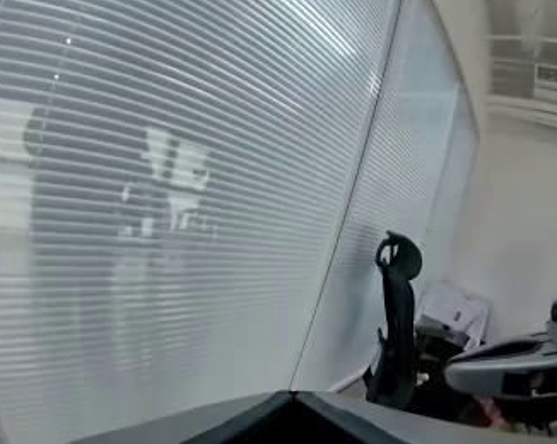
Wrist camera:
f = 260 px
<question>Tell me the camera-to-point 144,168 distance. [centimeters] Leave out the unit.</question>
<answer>50.4</answer>
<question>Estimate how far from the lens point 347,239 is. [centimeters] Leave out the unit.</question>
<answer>105.5</answer>
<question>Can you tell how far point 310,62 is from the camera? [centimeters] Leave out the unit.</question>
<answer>70.9</answer>
